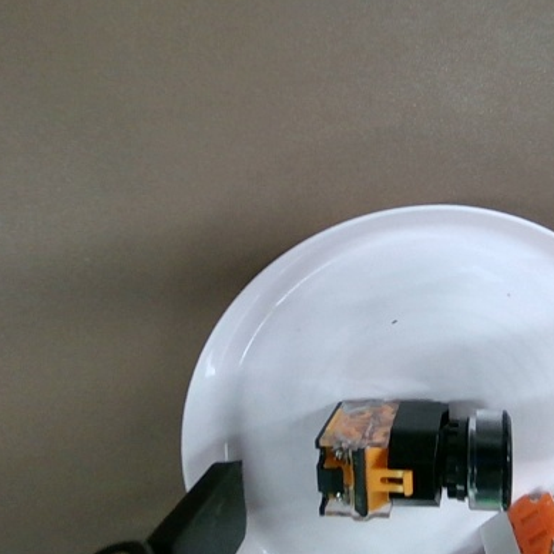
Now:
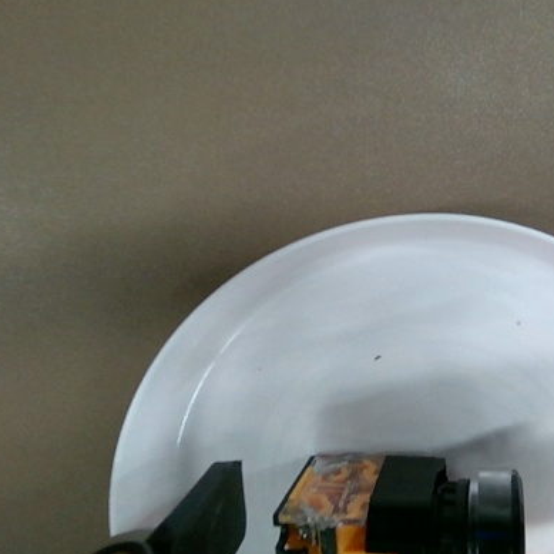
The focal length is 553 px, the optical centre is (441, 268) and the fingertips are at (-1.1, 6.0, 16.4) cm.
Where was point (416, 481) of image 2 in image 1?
[426, 417]
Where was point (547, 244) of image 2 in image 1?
[533, 231]
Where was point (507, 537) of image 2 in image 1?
[498, 460]
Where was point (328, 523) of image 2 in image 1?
[358, 445]
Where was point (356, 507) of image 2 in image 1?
[380, 435]
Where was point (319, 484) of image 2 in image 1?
[348, 421]
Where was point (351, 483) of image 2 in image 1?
[373, 420]
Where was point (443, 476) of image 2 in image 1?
[447, 416]
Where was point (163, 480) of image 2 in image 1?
[220, 419]
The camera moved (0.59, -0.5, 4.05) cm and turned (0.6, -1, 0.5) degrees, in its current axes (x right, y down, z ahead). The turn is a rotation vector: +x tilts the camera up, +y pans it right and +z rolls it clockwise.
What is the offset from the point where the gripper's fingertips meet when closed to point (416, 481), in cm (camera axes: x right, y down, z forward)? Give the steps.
In image 1: (426, 417)
Lens distortion: small
Corrected for the turn = (426, 417) rotated by (-0.6, 1, -0.5) degrees = (437, 423)
Shift in y = 423 − 481 = -58 px
Pixels from centre = 423 − 268 = 155 px
Depth = (focal length × move down − pixels from centre × move ahead) / shift = (553 × (-0.5) − 155 × 4.05) / (-58) = (-276.5 − 627.75) / (-58) = -904.25 / (-58) = 15.6 cm
Right of the camera = (x − centre x) × depth / focal length = (416 − 441) × 15.6 / 553 = -0.7 cm
Down from the camera = (y − centre y) × depth / focal length = (481 − 268) × 15.6 / 553 = 6.0 cm
Offset = (right, down, depth) − fingertips = (-0.7, 6.0, 15.6) − (-1.1, 6.0, 16.4) = (0.4, 0.0, -0.8) cm
Between the fingers? yes
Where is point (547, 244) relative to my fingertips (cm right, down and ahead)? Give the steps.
In image 1: (533, 231)
Lens distortion: small
Corrected for the turn = (533, 231) rotated by (-0.6, 1, -0.5) degrees = (543, 236)
Shift in y = 236 − 244 = -8 px, too small to triangulate
Estimated depth ≈ 15.4 cm
Right of the camera = (x − centre x) × depth / focal length = (547 − 441) × 15.4 / 553 = 3.0 cm
Down from the camera = (y − centre y) × depth / focal length = (244 − 268) × 15.4 / 553 = -0.7 cm
Offset = (right, down, depth) − fingertips = (3.0, -0.7, 15.4) − (-1.1, 6.0, 16.4) = (4.1, -6.7, -1.0) cm
Between the fingers? no
